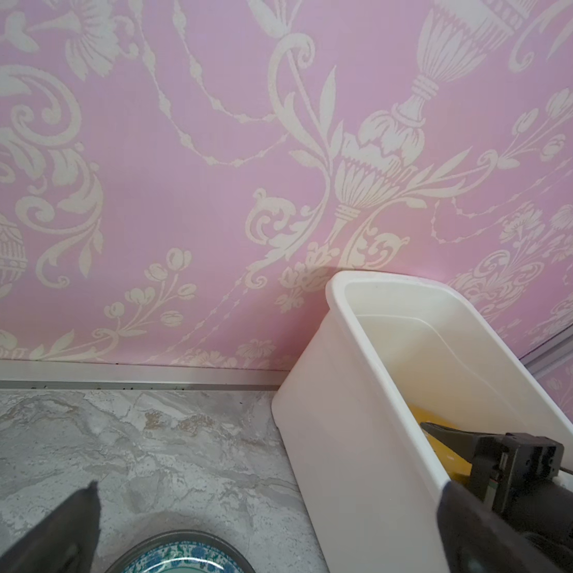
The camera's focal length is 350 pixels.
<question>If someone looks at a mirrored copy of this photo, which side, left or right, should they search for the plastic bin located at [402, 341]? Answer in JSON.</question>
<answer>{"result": "left"}</answer>
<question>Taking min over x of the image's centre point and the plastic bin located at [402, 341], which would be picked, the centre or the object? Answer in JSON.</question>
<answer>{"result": "the centre"}</answer>
